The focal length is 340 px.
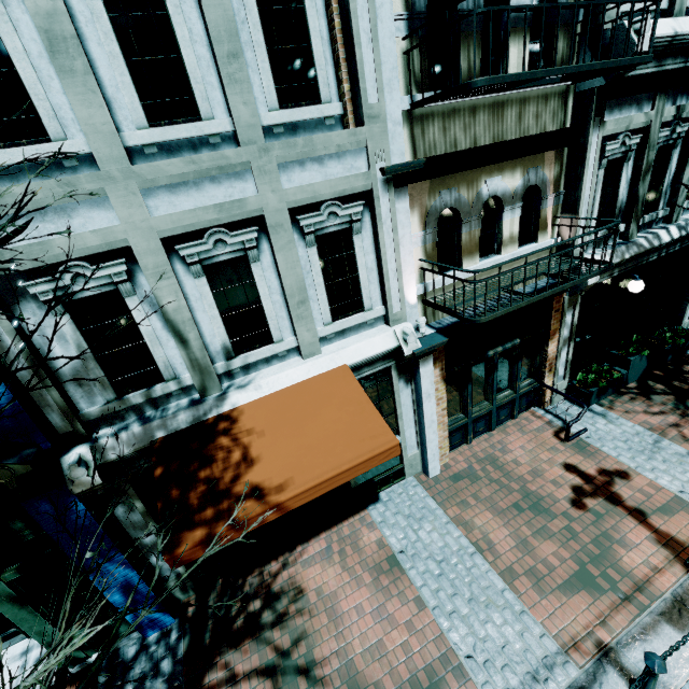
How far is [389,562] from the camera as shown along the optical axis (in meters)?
6.20

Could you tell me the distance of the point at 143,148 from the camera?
409 centimetres

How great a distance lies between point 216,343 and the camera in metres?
5.01

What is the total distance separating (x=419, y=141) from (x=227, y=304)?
3.77m

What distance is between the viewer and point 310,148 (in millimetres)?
4410

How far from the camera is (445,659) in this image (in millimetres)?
4910

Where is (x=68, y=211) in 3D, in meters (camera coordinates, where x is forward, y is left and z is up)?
(3.70, 2.96, 1.43)

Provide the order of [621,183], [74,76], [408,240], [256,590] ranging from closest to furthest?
[74,76], [408,240], [256,590], [621,183]

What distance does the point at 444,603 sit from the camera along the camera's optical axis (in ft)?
18.0

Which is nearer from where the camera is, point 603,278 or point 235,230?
point 235,230

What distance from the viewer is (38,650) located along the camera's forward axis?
19.2 ft

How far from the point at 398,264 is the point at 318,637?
6038 millimetres

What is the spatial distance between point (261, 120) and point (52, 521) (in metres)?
5.82

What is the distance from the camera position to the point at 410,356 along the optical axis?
19.8ft

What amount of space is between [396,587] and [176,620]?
3.85 metres

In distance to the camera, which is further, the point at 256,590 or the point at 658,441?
the point at 658,441

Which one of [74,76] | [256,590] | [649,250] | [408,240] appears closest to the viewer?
[74,76]

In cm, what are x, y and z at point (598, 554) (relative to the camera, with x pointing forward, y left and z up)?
(573, -421, -350)

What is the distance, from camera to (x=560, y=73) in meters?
4.27

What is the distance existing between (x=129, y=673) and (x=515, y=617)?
6.02 m

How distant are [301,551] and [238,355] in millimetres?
4168

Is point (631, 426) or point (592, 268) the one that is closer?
point (592, 268)

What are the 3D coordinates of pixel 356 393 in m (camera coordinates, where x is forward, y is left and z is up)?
(5.20, -0.19, -0.74)
